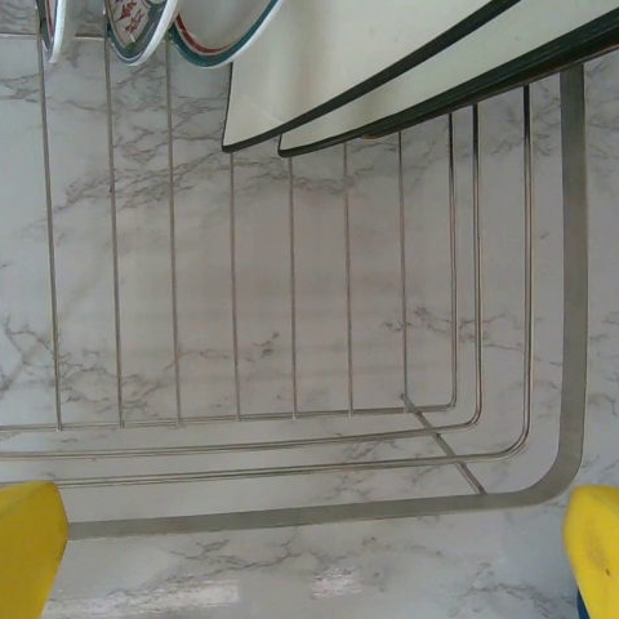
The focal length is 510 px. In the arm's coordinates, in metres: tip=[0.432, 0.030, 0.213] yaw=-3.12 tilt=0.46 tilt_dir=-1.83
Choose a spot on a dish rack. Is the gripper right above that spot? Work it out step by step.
Dish rack: pixel (196, 450)
Where the gripper would land: (270, 380)
Error right in the image ≈ -0.041 m
Error up in the image ≈ -0.039 m
Image right, in the arm's axes = (cos(yaw), sin(yaw)) = (cos(-3.12), sin(-3.12)) = (-1.000, -0.022)
Image up, in the arm's axes = (-sin(yaw), cos(yaw)) = (0.022, -1.000)
Move = error right × image right + error up × image up = -0.041 × (-1.000, -0.022) + (-0.039) × (0.022, -1.000) = (0.040, 0.040) m
Target = tip + move = (0.432, 0.030) + (0.040, 0.040) = (0.472, 0.070) m
Length of the move = √(0.040² + 0.040²) = 0.057 m
Lined up (within 0.02 m)? 0.057 ≥ 0.02, so no
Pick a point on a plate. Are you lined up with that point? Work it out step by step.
Plate: pixel (213, 31)
Where the gripper would land: (270, 380)
Error right in the image ≈ -0.027 m
Error up in the image ≈ 0.163 m
Image right, in the arm's axes = (cos(yaw), sin(yaw)) = (cos(-3.12), sin(-3.12)) = (-1.000, -0.022)
Image up, in the arm's axes = (-sin(yaw), cos(yaw)) = (0.022, -1.000)
Move = error right × image right + error up × image up = -0.027 × (-1.000, -0.022) + 0.163 × (0.022, -1.000) = (0.031, -0.162) m
Target = tip + move = (0.432, 0.030) + (0.031, -0.162) = (0.463, -0.132) m
Length of the move = √(0.031² + (-0.162)²) = 0.165 m
Lined up (within 0.02 m)? 0.165 ≥ 0.02, so no
